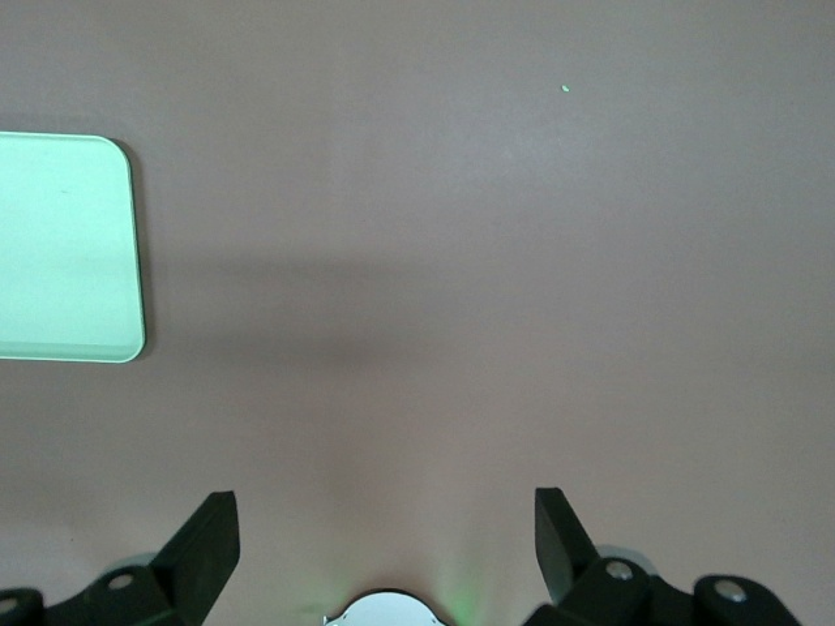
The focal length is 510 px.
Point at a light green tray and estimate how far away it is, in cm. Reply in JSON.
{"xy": [71, 294], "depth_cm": 60.6}
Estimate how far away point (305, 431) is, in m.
0.65
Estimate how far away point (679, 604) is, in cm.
10.0
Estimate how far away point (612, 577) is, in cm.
10.1
